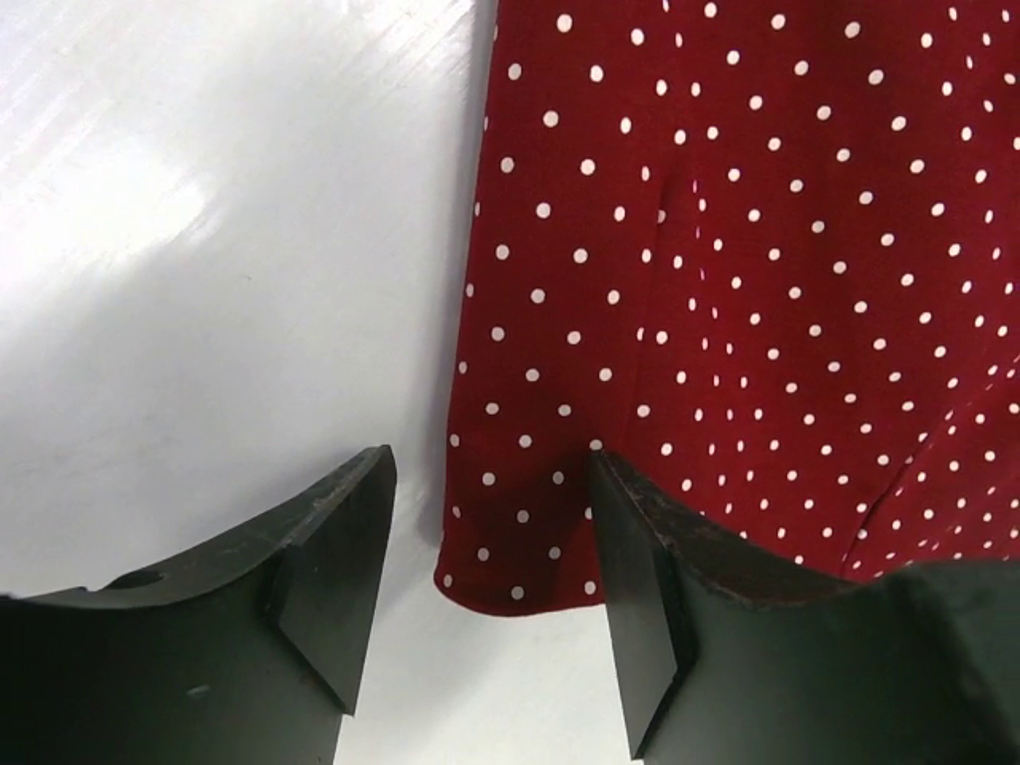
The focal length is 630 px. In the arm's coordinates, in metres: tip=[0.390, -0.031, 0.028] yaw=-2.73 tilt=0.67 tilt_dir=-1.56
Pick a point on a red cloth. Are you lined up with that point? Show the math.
Red cloth: at (745, 238)
Going straight down, the gripper lands at: (489, 459)
Error right in the image ≈ 0.067 m
Error up in the image ≈ 0.051 m
Image right, in the arm's axes = (cos(yaw), sin(yaw)) = (cos(-2.73), sin(-2.73)) = (-0.916, -0.400)
Image up, in the arm's axes = (-sin(yaw), cos(yaw)) = (0.400, -0.916)
Move = error right × image right + error up × image up = 0.067 × (-0.916, -0.400) + 0.051 × (0.400, -0.916) = (-0.041, -0.074) m
Target = tip + move = (0.390, -0.031) + (-0.041, -0.074) = (0.349, -0.105) m
Distance to move = √((-0.041)² + (-0.074)²) = 0.085 m
Lined up (within 0.02 m)? 0.085 ≥ 0.02, so no
